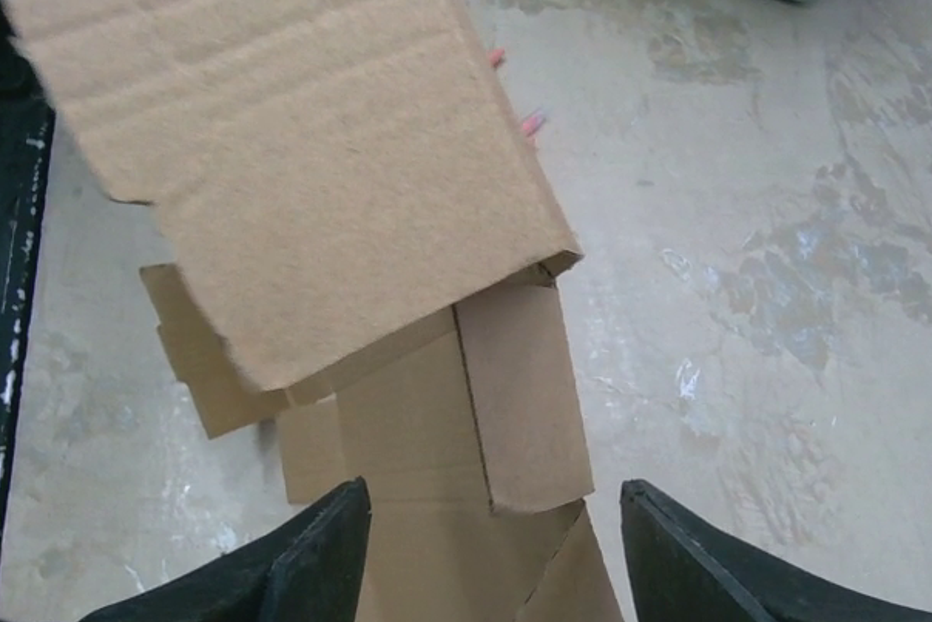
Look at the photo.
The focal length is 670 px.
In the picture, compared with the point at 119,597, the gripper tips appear higher.
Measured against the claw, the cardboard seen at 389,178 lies left.
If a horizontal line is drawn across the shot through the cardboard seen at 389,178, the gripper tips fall below it.
